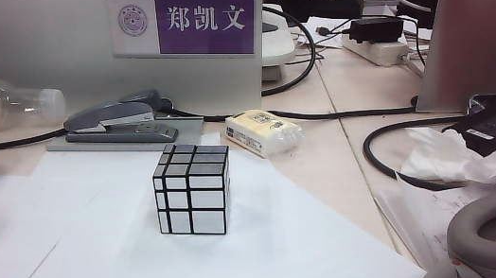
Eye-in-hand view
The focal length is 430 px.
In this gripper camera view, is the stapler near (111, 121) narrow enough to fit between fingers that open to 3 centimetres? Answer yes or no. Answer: No.
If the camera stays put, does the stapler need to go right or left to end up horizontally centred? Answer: Right.
